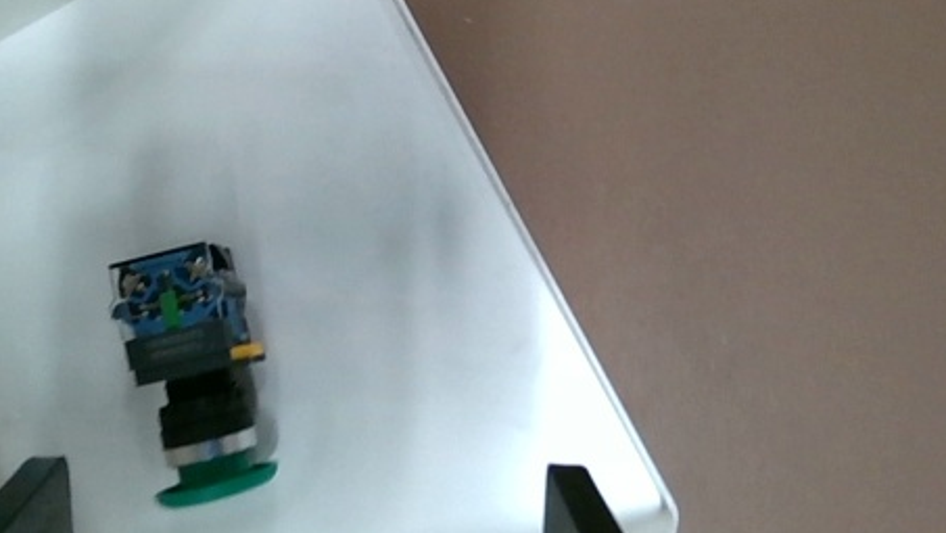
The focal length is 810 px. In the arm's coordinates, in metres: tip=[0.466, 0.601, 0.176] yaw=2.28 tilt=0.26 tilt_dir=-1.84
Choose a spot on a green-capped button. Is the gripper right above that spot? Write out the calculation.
Green-capped button: at (191, 381)
Going straight down, the gripper lands at: (380, 399)
Offset right in the picture ≈ -0.056 m
Offset up in the picture ≈ 0.010 m
Picture right, in the arm's axes = (cos(yaw), sin(yaw)) = (cos(2.28), sin(2.28)) = (-0.651, 0.759)
Picture up, in the arm's axes = (-sin(yaw), cos(yaw)) = (-0.759, -0.651)
Move = offset right × picture right + offset up × picture up = -0.056 × (-0.651, 0.759) + 0.010 × (-0.759, -0.651) = (0.029, -0.049) m
Goal = tip + move = (0.466, 0.601) + (0.029, -0.049) = (0.495, 0.552) m
Length of the move = √(0.029² + (-0.049)²) = 0.057 m
Lined up (within 0.02 m)? 0.057 ≥ 0.02, so no
